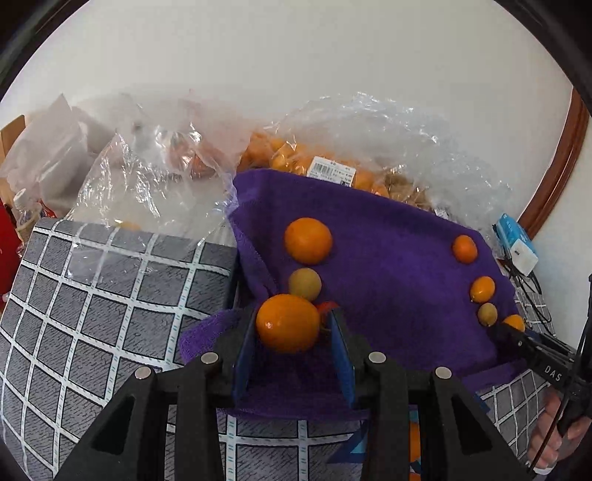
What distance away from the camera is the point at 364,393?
6.4cm

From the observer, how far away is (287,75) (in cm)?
26.4

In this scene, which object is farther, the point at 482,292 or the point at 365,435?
the point at 482,292

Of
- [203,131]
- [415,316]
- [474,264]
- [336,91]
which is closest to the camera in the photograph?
[415,316]

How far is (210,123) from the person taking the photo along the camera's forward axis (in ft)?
0.746

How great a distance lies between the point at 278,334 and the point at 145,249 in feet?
0.440

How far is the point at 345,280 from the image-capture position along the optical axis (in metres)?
0.186

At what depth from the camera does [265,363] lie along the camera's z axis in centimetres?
12.3

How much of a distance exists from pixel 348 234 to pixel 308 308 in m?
0.138

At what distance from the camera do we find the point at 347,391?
72mm

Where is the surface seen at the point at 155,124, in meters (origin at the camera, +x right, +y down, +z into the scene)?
(-0.150, -0.145, 0.185)

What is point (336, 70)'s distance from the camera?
10.00 inches

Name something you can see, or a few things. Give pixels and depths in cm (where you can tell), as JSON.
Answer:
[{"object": "purple towel", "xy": [392, 296], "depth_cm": 18.5}, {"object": "tan fruit", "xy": [304, 284], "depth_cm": 15.2}, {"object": "orange", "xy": [288, 323], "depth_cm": 10.1}, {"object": "small red fruit", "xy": [328, 307]}]

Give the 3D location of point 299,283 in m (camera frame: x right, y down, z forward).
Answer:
(0.005, 0.018, 0.153)

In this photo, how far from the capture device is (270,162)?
0.281 meters

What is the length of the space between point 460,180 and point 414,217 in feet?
0.541

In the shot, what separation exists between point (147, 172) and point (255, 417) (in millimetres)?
223

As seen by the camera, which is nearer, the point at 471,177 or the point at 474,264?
the point at 474,264
